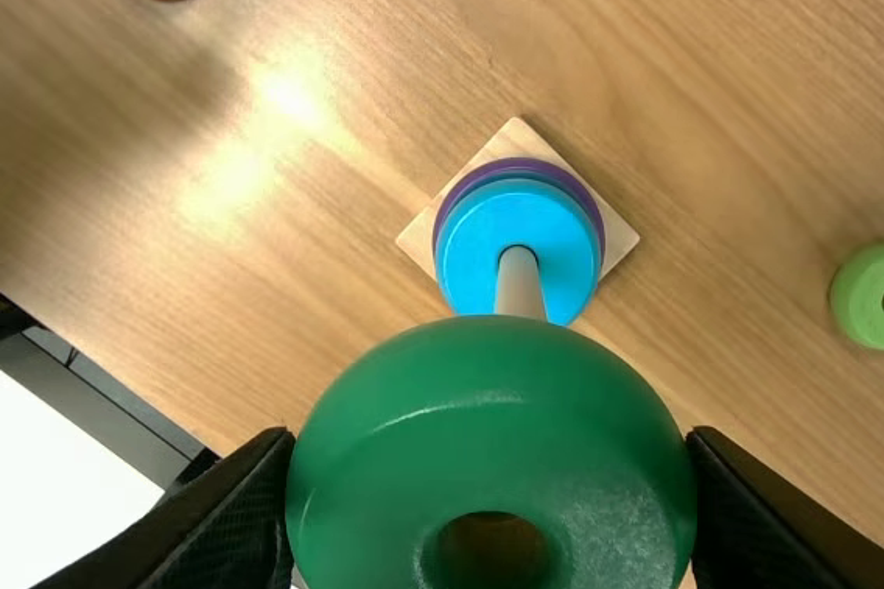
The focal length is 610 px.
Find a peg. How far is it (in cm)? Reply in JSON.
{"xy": [517, 282], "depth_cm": 18.5}
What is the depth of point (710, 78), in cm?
29.0
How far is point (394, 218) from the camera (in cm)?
30.6
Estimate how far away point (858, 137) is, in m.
0.29
